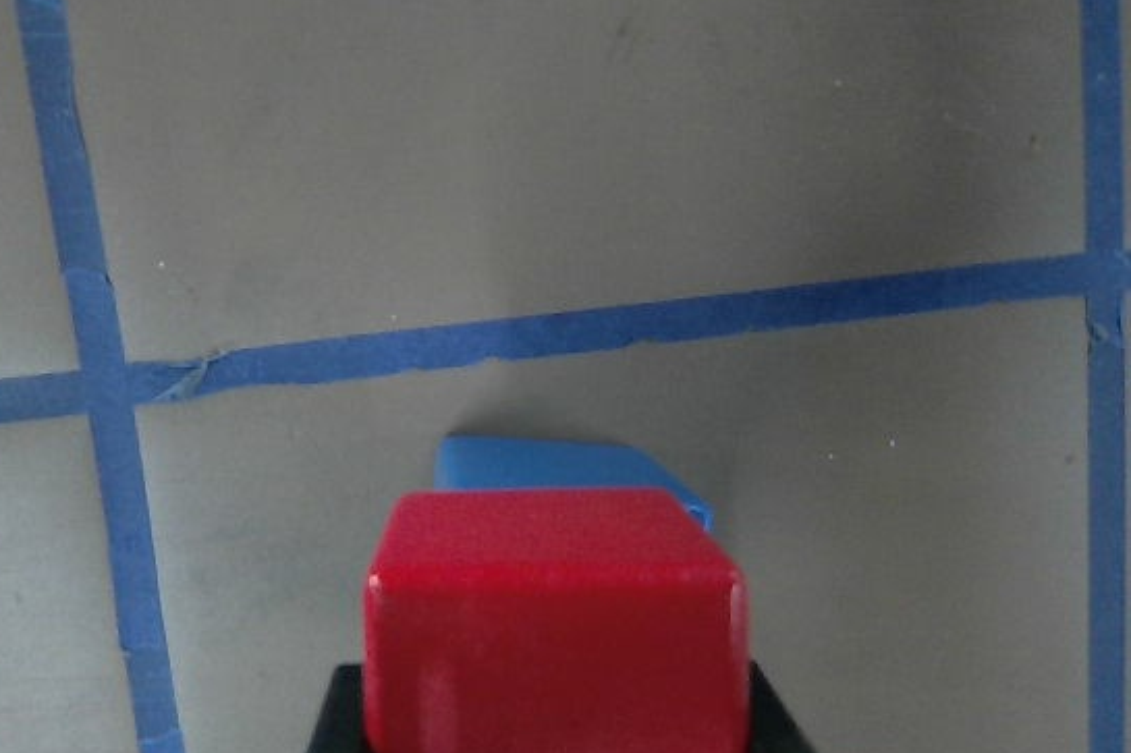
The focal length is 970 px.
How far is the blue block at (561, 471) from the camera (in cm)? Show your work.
Physical size ≈ 5.9 cm
Edge pixels: (439, 452), (691, 492)
Size in the image = √((691 − 439)² + (492 − 452)²) = 255 px
Depth = focal length × physical size ÷ size in the image = 970 × 5.9 ÷ 255 = 22.4 cm
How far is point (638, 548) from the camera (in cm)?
13.2
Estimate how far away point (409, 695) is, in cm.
12.4
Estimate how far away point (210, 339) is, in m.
0.215
